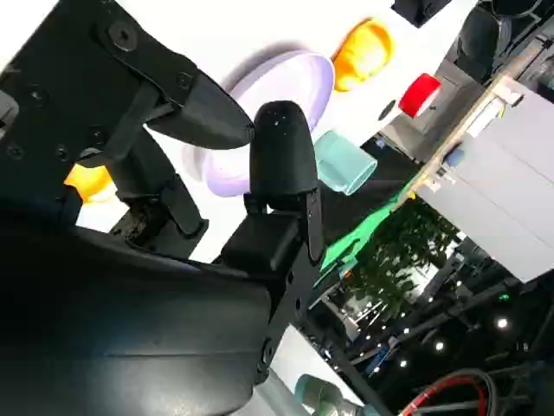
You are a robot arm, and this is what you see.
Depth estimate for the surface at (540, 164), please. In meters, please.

2.0 m

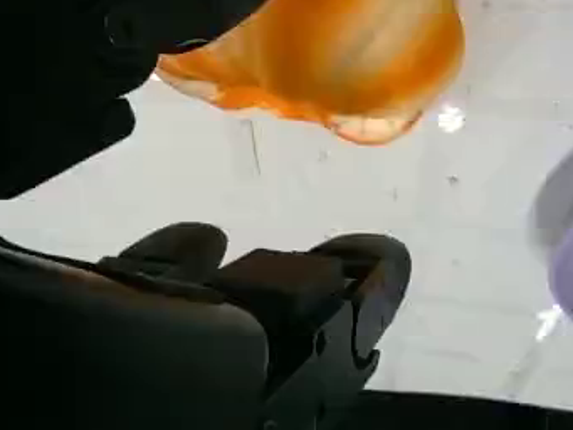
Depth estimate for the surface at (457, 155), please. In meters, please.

0.3 m

